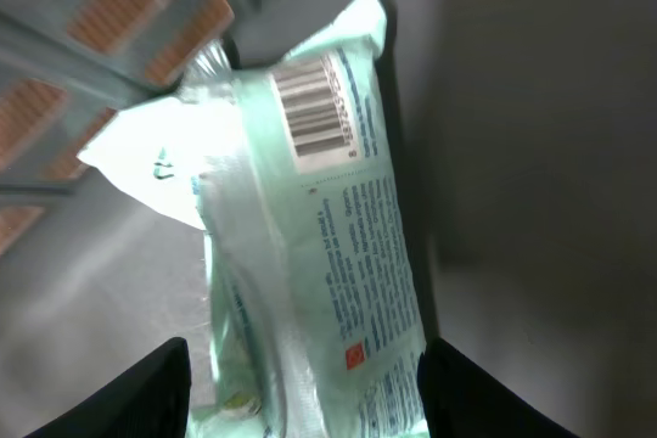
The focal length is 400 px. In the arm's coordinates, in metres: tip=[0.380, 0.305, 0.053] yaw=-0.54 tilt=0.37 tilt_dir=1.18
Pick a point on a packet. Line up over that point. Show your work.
Packet: at (250, 156)
Where the gripper would land: (299, 359)
Error right in the picture ≈ -0.011 m
Error up in the picture ≈ 0.048 m
Picture right, in the arm's axes = (cos(yaw), sin(yaw)) = (cos(-0.54), sin(-0.54)) = (0.858, -0.514)
Picture up, in the arm's axes = (-sin(yaw), cos(yaw)) = (0.514, 0.858)
Move = error right × picture right + error up × picture up = -0.011 × (0.858, -0.514) + 0.048 × (0.514, 0.858) = (0.015, 0.047) m
Target = tip + move = (0.380, 0.305) + (0.015, 0.047) = (0.395, 0.352) m
Distance to move = √(0.015² + 0.047²) = 0.049 m
Lined up before the move (within 0.02 m)? 0.049 ≥ 0.02, so no
